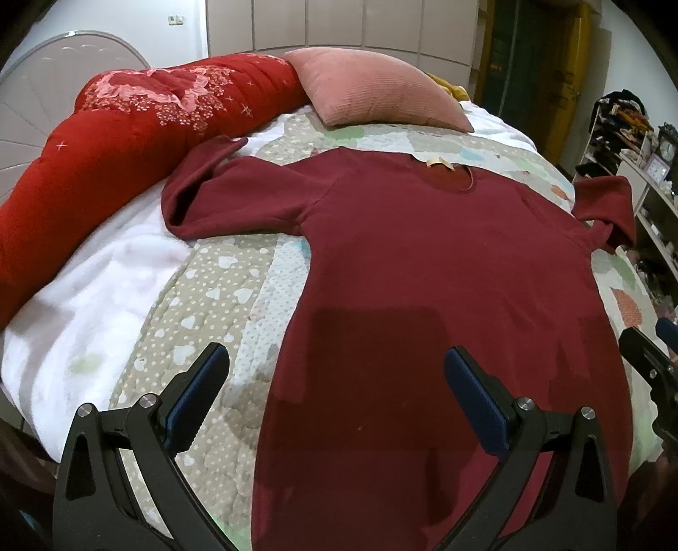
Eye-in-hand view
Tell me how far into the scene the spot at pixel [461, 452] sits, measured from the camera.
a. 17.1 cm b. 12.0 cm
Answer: b
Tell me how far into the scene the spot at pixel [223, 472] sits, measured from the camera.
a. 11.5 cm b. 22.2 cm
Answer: a
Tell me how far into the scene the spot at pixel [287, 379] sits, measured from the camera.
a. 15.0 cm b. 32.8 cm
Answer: a
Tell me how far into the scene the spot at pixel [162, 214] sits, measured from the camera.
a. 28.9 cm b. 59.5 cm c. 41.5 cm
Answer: a
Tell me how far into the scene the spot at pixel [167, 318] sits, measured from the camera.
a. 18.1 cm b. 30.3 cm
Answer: a
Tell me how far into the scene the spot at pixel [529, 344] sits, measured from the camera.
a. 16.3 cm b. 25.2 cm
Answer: a
